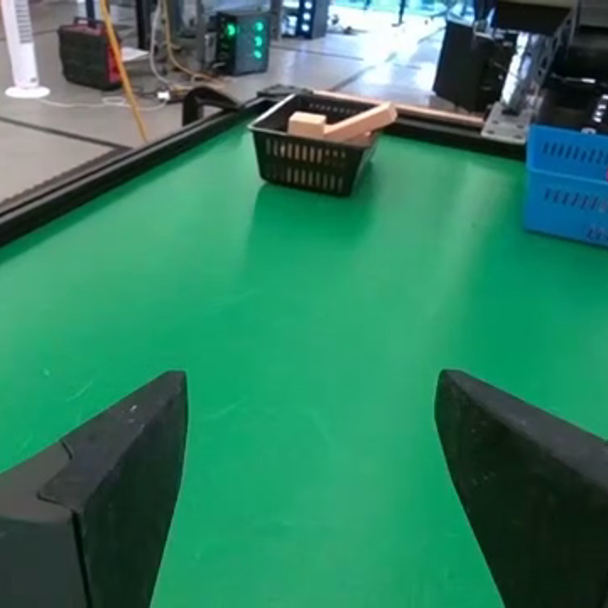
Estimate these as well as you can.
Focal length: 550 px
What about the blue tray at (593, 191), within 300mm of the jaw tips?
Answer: No
